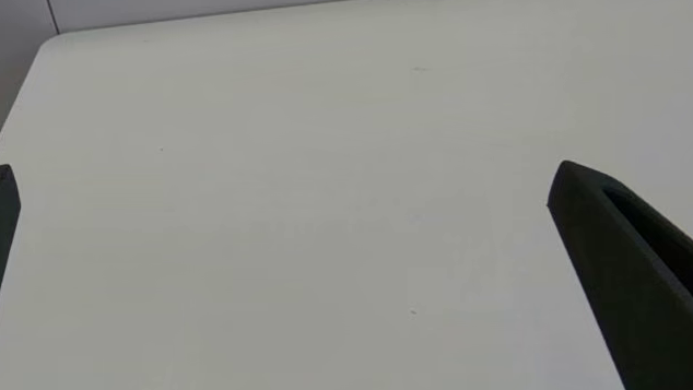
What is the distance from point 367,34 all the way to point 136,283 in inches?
14.15

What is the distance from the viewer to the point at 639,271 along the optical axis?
0.338 ft

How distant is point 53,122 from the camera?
1.909ft

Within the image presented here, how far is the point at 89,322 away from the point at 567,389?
10.66 inches

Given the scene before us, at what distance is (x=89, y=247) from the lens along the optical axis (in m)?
0.461

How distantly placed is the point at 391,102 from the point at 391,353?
256mm

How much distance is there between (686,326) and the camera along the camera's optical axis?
9.2 centimetres

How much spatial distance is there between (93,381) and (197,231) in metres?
0.132

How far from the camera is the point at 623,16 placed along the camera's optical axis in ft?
2.263

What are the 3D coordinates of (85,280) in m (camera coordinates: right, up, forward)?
(-0.169, -0.055, 0.436)

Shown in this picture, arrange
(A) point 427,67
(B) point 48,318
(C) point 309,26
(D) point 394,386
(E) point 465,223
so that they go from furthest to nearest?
(C) point 309,26 → (A) point 427,67 → (E) point 465,223 → (B) point 48,318 → (D) point 394,386

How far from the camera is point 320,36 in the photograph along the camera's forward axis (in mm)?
685

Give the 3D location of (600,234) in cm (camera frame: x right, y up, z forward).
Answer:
(3.8, -0.6, 11.5)

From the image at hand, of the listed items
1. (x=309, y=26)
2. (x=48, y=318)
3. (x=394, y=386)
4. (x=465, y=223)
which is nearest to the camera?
(x=394, y=386)

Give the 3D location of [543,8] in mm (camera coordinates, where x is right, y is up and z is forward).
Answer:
(184, 177, 709)

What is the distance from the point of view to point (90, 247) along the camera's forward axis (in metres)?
0.461

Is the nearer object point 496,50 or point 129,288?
point 129,288

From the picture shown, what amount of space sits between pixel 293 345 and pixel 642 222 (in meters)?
0.307

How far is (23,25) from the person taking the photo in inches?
28.22

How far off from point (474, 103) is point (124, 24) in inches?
14.96

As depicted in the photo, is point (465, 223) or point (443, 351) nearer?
point (443, 351)

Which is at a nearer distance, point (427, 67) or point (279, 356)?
point (279, 356)

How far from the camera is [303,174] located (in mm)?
520
